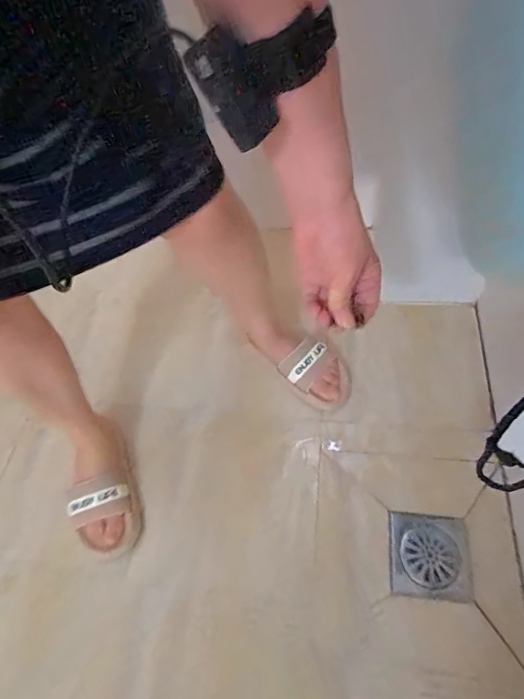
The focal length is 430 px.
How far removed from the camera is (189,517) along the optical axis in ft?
2.425

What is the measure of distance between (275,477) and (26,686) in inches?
18.13

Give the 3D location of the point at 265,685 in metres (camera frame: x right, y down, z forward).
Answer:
(0.005, 0.446, 0.568)

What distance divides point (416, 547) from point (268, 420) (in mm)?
320

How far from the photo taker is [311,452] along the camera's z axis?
0.766m

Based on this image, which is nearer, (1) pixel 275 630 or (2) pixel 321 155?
(2) pixel 321 155

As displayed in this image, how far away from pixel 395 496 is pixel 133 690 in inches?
19.15

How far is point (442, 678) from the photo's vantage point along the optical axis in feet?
1.887

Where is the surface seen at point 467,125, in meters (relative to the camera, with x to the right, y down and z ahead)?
(0.259, -0.282, 0.539)

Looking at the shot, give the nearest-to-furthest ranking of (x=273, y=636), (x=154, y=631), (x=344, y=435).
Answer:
(x=273, y=636)
(x=154, y=631)
(x=344, y=435)

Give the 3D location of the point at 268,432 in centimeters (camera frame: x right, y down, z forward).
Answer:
(1.3, 15.3, 79.2)

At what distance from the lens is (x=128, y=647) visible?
0.648 m

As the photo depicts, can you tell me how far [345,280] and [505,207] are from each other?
0.891ft

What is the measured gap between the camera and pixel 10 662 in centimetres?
62.3

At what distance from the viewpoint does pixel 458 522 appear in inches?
26.89

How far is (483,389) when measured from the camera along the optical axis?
767 millimetres

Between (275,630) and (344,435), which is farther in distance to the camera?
(344,435)

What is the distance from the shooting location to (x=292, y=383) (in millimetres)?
824

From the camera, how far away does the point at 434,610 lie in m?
0.626

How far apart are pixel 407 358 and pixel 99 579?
2.161 feet

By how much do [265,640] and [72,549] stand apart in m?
0.360

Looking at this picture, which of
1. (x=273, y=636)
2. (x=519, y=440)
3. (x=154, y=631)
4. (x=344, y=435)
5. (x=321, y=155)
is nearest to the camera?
(x=321, y=155)

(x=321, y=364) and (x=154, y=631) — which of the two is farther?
(x=321, y=364)
